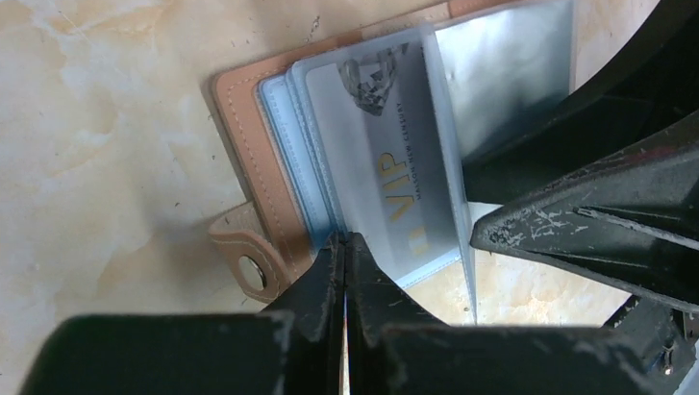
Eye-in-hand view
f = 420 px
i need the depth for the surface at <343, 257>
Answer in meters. The depth is 0.118 meters.
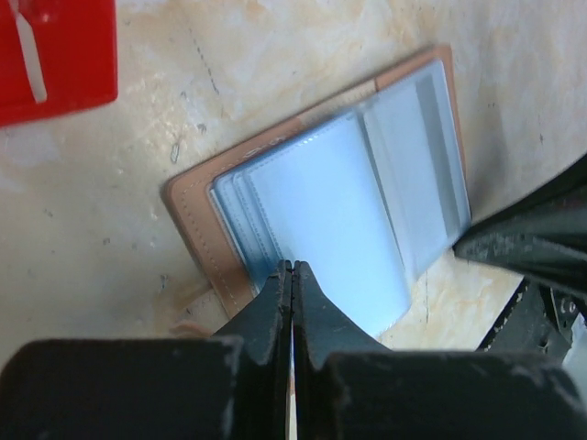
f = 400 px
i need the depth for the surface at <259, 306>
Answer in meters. The depth is 0.099 meters.
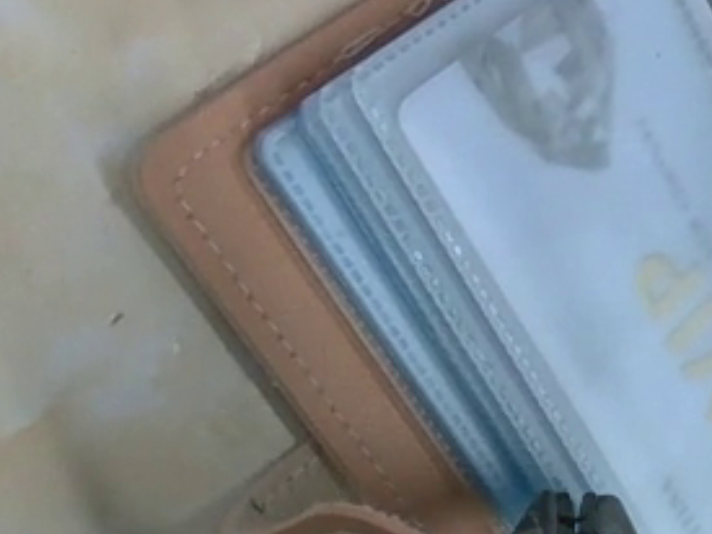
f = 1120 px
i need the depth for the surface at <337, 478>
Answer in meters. The depth is 0.148 meters.
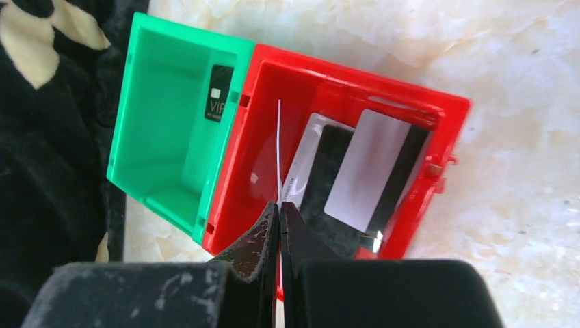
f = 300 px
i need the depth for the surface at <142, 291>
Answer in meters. The depth is 0.032 meters.
